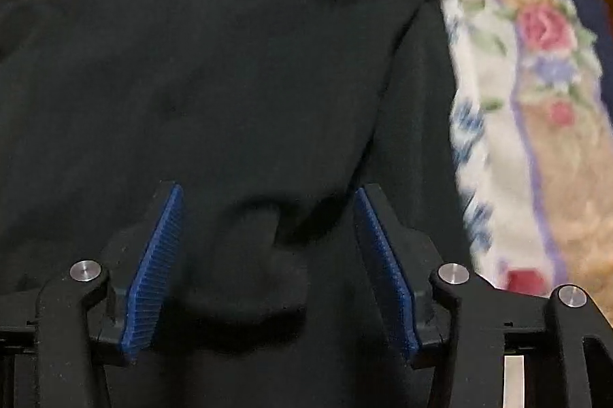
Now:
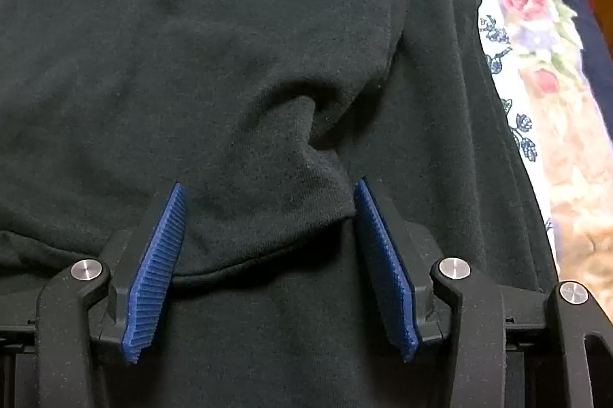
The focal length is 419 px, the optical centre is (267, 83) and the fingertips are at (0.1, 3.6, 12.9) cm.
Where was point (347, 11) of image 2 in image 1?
[324, 120]
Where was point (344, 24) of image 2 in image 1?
[322, 133]
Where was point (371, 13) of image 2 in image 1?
[345, 124]
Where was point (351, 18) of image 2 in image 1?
[328, 127]
